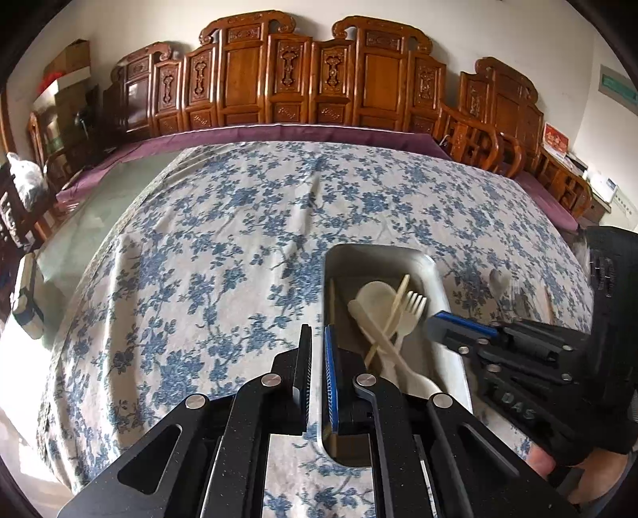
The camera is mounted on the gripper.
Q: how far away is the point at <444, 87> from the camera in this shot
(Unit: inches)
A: 37.3 in
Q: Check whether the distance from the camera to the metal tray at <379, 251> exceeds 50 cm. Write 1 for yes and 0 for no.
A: 0
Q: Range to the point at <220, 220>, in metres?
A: 0.360 m
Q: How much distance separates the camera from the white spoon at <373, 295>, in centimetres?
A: 24.3 cm
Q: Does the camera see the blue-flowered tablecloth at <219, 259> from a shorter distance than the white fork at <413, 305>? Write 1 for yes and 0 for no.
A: 0
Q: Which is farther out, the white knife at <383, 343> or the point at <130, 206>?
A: The point at <130, 206>
